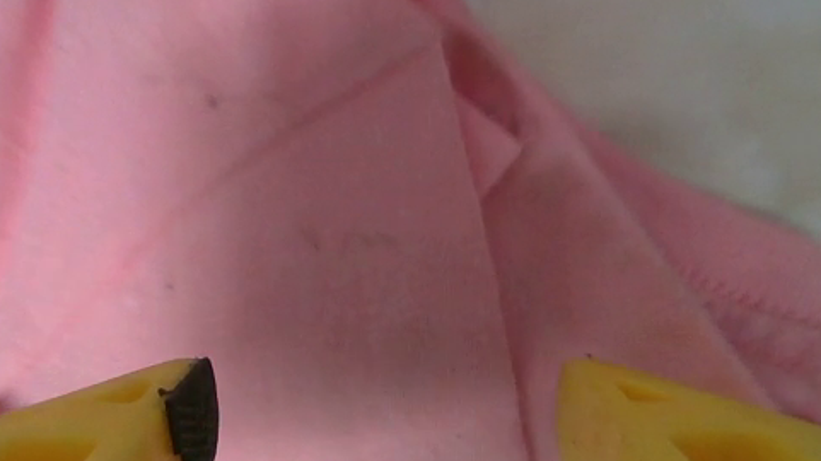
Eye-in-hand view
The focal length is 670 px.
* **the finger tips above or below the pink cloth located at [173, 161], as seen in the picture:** below
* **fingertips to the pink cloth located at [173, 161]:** 6.1 cm
